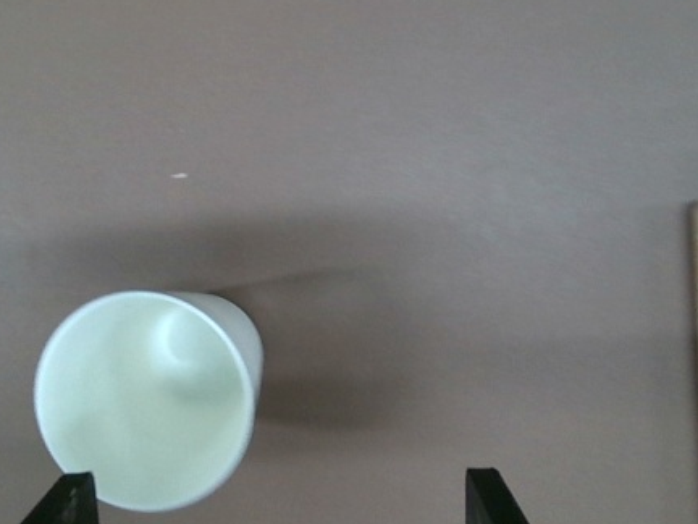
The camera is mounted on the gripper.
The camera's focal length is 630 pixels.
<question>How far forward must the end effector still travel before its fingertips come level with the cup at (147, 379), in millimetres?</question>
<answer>121</answer>
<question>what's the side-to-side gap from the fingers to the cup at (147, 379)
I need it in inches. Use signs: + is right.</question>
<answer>-2.7</answer>
